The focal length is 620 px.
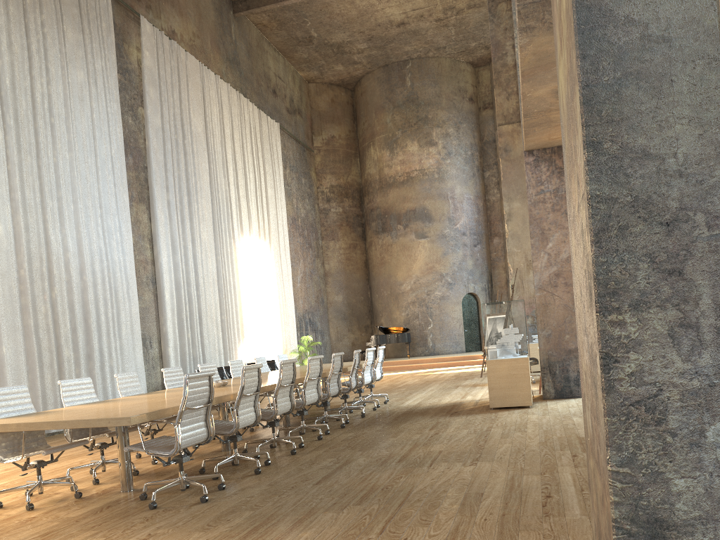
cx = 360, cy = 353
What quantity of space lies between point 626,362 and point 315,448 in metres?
5.09

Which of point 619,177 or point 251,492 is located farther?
point 251,492

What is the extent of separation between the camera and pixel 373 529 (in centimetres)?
382

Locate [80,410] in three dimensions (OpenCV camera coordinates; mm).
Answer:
(-2471, 501, 5462)

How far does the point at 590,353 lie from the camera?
251 cm

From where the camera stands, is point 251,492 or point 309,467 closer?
point 251,492

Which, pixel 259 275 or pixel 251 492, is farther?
pixel 259 275

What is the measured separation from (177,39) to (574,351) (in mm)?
12434

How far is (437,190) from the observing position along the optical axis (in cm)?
2338

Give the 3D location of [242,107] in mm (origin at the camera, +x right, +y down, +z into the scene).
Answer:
(-3460, -7259, 18261)

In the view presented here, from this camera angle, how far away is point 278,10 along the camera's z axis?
62.9ft

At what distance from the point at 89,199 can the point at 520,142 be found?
1069 centimetres

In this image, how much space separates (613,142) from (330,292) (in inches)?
903

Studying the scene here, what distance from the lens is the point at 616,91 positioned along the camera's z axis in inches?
82.6

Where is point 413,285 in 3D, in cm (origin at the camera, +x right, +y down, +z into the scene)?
(206, -262, 2366)

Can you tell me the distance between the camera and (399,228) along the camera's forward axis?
23.8 m

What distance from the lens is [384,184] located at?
948 inches

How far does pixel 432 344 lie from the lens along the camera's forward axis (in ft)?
77.3

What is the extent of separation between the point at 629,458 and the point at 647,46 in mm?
1392

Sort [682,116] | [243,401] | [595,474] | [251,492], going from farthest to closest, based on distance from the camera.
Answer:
[243,401] > [251,492] > [595,474] > [682,116]

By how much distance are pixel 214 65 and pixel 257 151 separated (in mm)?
2757

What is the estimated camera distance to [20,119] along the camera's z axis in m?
10.0

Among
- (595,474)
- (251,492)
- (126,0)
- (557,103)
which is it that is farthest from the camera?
(126,0)
